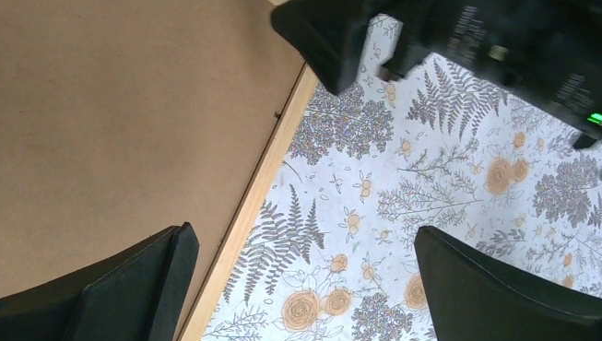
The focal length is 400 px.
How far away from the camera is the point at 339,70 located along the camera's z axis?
233 mm

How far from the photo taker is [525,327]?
0.074m

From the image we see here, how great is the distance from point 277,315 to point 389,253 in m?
0.133

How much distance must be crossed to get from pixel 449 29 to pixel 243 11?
0.554 ft

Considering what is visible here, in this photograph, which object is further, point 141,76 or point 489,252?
point 489,252

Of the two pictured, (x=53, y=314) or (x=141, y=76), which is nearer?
(x=53, y=314)

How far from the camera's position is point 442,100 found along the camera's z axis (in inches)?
16.57

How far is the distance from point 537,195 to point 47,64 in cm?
55.1

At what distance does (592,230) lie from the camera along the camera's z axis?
588mm

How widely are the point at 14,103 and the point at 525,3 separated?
290 mm

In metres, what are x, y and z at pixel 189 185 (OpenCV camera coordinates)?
(-0.085, 0.012, 0.306)

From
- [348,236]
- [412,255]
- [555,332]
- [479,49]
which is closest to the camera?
[555,332]

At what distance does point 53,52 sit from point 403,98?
29.6cm

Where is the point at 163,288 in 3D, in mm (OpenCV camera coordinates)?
(-42, 36, 120)

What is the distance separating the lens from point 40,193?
25.8 cm

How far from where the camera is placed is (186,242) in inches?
5.65

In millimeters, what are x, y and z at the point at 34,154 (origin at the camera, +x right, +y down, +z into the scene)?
(-170, -10, 255)

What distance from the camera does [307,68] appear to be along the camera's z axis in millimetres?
337

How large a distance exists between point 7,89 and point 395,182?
1.066ft

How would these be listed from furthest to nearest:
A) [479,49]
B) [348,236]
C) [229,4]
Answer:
[348,236] → [229,4] → [479,49]

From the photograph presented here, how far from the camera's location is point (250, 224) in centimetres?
33.1

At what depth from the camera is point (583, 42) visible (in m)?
0.171

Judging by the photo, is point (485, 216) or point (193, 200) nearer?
point (193, 200)
